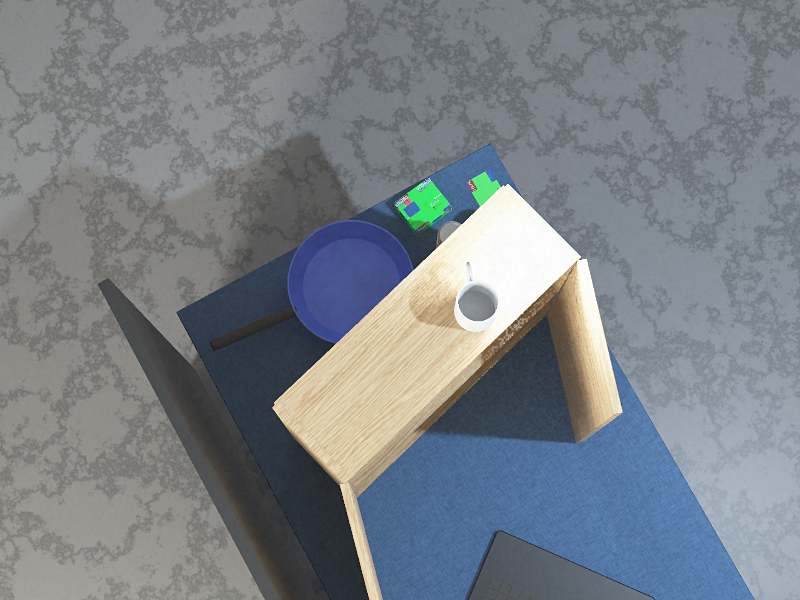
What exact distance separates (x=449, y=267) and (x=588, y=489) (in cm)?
69.5

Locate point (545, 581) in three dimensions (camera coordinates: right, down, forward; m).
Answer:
(0.268, 0.518, 3.057)

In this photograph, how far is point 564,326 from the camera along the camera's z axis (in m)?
2.930

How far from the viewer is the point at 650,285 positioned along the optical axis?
392.1cm

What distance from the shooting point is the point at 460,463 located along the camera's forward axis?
3105mm

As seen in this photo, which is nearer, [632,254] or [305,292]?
[305,292]

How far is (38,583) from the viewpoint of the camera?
12.473 feet

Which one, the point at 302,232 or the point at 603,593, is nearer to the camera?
the point at 603,593

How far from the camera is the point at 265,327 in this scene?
3.095 m

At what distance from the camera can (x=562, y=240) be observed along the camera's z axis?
2610 millimetres

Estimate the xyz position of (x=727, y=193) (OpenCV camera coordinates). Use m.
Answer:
(0.781, -0.254, 3.958)

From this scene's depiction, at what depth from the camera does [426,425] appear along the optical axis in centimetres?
310.3

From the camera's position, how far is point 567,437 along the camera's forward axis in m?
3.113

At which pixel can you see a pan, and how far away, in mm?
(335,280), 3158 mm

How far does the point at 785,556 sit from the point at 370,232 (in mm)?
1358

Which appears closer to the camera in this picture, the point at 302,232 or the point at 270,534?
the point at 270,534

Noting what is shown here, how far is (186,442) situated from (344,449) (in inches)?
10.95

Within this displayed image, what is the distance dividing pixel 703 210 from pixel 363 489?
1.303 m
